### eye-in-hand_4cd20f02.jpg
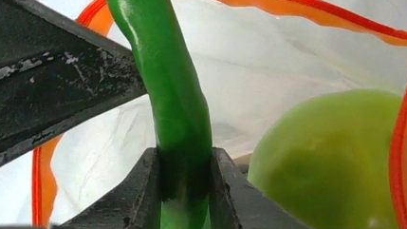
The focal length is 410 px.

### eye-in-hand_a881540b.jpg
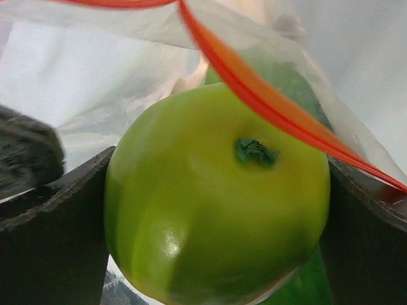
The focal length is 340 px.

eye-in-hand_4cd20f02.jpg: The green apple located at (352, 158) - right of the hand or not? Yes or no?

Yes

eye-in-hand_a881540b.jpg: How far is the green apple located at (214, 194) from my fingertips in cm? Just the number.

6.0

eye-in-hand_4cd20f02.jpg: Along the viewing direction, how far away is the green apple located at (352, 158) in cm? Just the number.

16.8

